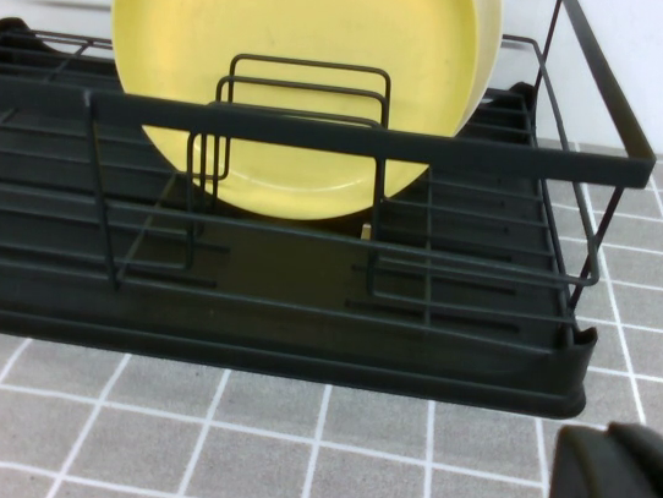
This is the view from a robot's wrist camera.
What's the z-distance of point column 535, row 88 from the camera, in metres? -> ~0.54 metres
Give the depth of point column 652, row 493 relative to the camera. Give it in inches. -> ~4 inches
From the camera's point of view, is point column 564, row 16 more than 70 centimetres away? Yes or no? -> no
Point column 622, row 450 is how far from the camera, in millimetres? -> ~104 millimetres
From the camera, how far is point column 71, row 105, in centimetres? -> ~27 centimetres
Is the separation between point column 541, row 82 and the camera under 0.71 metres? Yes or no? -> yes
